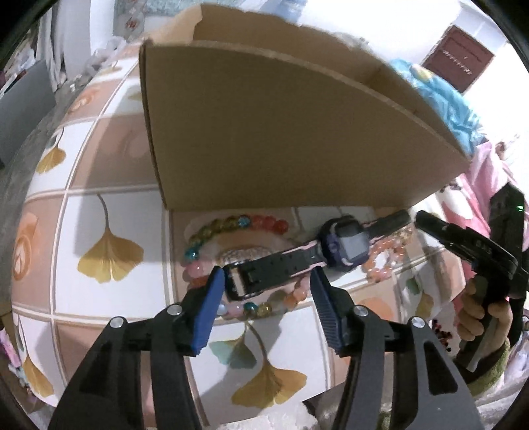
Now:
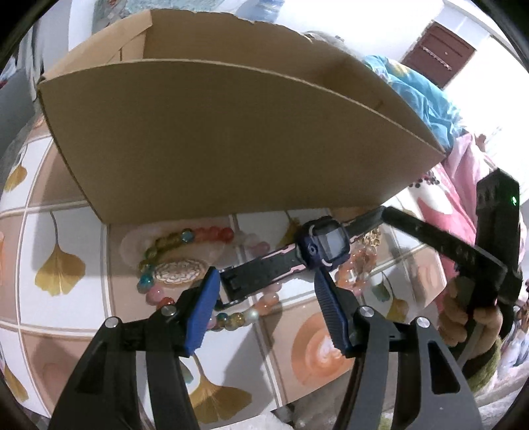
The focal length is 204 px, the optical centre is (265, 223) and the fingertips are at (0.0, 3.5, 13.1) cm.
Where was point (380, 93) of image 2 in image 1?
[408, 98]
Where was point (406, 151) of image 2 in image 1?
[433, 155]
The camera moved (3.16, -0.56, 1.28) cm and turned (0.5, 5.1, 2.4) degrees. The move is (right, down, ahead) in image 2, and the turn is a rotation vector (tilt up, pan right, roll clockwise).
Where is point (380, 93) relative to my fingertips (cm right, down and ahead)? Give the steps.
Match in image 1: (408, 98)
Lens distortion: too large to triangulate
Depth ≈ 18.6 cm
Right of the camera ≈ 14.4 cm
Down from the camera ≈ -16.1 cm
From the fingertips = (right, down, depth) - fingertips = (14.4, -16.1, 18.6) - (0.0, 3.5, 13.1) = (14.4, -19.6, 5.5) cm
Between the fingers? no
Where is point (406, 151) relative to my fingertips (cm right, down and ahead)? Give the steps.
Match in image 1: (433, 155)
Lens distortion: too large to triangulate
Depth ≈ 11.1 cm
Right of the camera ≈ 9.9 cm
Down from the camera ≈ -5.0 cm
From the fingertips = (right, down, depth) - fingertips = (9.9, -5.0, 11.1) - (0.0, 3.5, 13.1) = (9.9, -8.5, -2.0) cm
Between the fingers? no
